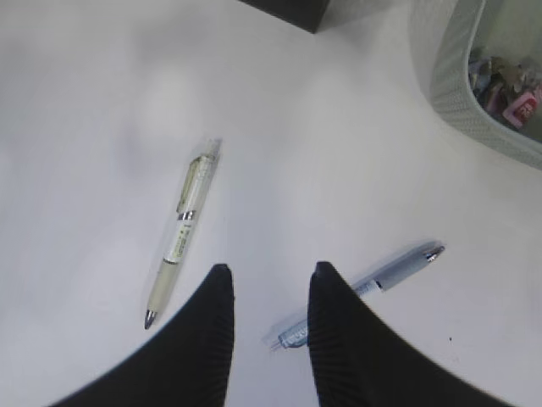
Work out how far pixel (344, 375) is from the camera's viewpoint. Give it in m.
0.076 m
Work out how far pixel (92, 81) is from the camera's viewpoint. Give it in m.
0.309 m
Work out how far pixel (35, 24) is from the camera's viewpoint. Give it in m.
0.308 m
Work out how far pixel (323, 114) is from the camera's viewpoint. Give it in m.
0.307 m
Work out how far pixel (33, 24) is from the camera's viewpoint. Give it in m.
0.308 m
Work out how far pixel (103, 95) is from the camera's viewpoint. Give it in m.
0.309 m
